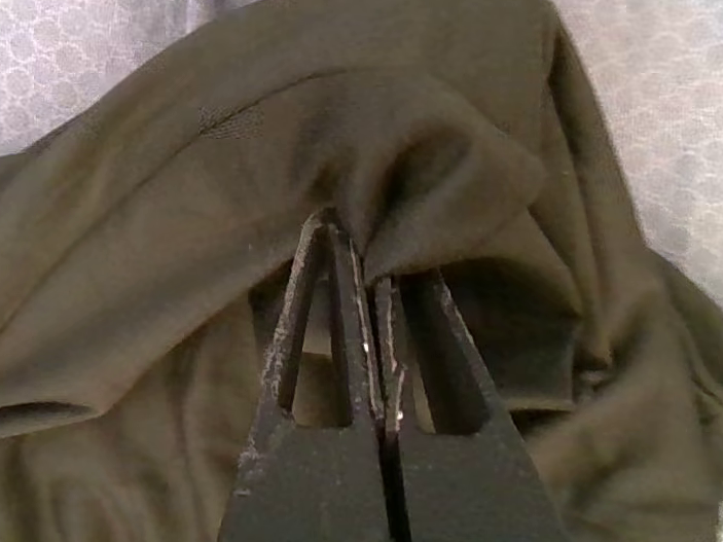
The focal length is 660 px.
Q1. From the camera's point of view, how much farther is pixel (84,102) than pixel (141,124)? Roughly is fine.
A1. It's 2 cm deeper.

Q2. Say whether the cloth at (51,288) is located less than 30 cm from the camera that shot this. Reply YES or NO.
A2. YES.

Q3. For the log: distance between the cloth at (51,288) and pixel (141,124)? Roughly is fine.
A3. Roughly 4 cm.

Q4. At what distance from the camera does pixel (688,521) appear? Roughly is fine.
A4. It's roughly 16 cm from the lens.

Q5. Distance between pixel (648,159) and pixel (84,102) please
Roughly is fine.
A5. 14 cm

Q6. How far off is pixel (55,533) from pixel (567,420)? Roughly is fine.
A6. I get 13 cm.

Q7. How far away from the viewer does pixel (55,533) sit? Roughly is fine.
A7. About 17 cm from the camera.

